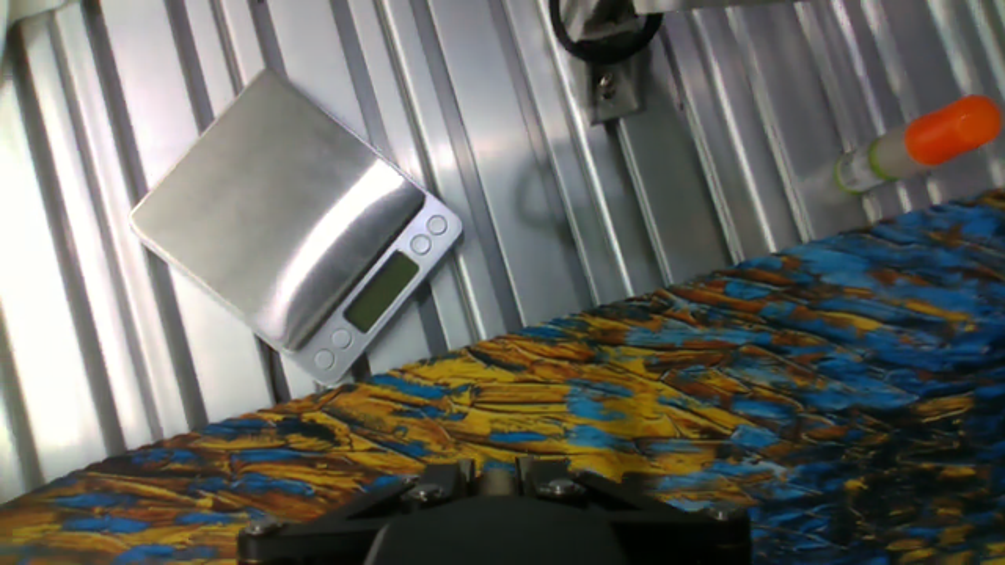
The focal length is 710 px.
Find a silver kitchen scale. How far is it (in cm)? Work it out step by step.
Location: (285, 217)
Opposite edges: (195, 145), (397, 307)
Size in pixels = √((397 − 195)² + (307 − 145)²) = 259 px
Physical size ≈ 12.1 cm
Depth = focal length × physical size / size in pixels = 710 × 12.1 / 259 = 33.2 cm
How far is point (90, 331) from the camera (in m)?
0.34
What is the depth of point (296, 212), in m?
0.34
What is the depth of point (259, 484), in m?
0.34
